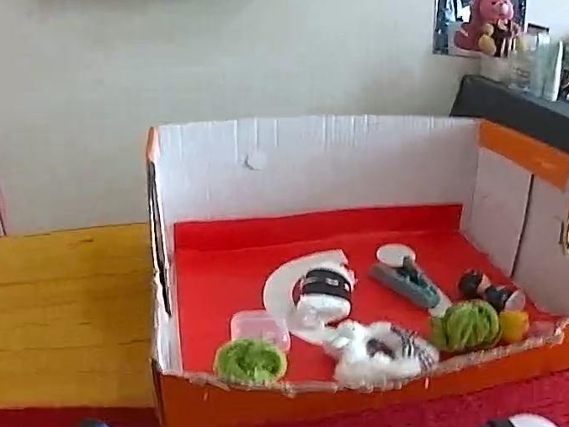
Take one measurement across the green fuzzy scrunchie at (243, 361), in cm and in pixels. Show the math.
Real span ≈ 3.6 cm
Edges: (214, 362), (286, 362)
Span in the image = 286 - 214 = 72 px
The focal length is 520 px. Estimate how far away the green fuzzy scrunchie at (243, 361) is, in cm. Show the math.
Depth = focal length × real span / span in the image = 520 × 3.6 / 72 = 26.0 cm
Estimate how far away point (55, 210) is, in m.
1.349
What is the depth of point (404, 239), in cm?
44.4
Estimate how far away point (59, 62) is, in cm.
114.9
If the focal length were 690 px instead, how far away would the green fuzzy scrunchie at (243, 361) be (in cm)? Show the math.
Depth = focal length × real span / span in the image = 690 × 3.6 / 72 = 34.5 cm
